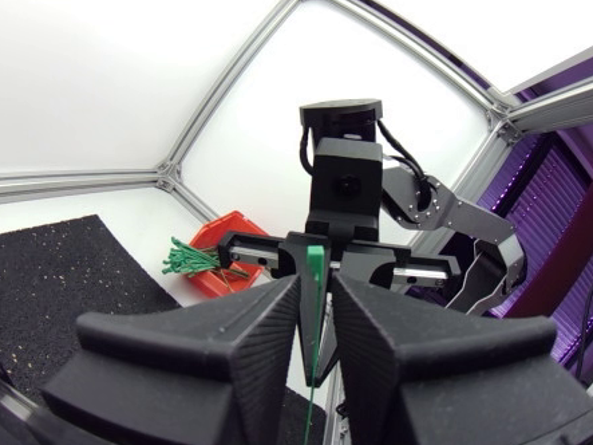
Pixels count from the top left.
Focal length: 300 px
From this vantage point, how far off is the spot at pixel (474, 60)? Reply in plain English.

Relative to the camera, the spot at pixel (474, 60) sits at a depth of 577 mm.

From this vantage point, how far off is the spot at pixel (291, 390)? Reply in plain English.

Relative to the camera, the spot at pixel (291, 390) sits at a depth of 494 mm.

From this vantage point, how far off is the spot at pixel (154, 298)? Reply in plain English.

Relative to the camera, the spot at pixel (154, 298) sits at a depth of 474 mm.

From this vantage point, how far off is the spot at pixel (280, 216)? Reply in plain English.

Relative to the camera, the spot at pixel (280, 216) sits at a depth of 855 mm.

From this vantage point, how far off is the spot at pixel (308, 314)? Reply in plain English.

Relative to the camera, the spot at pixel (308, 314) sits at a depth of 145 mm.

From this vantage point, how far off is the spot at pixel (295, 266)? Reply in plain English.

Relative to the camera, the spot at pixel (295, 266) sits at a depth of 169 mm.

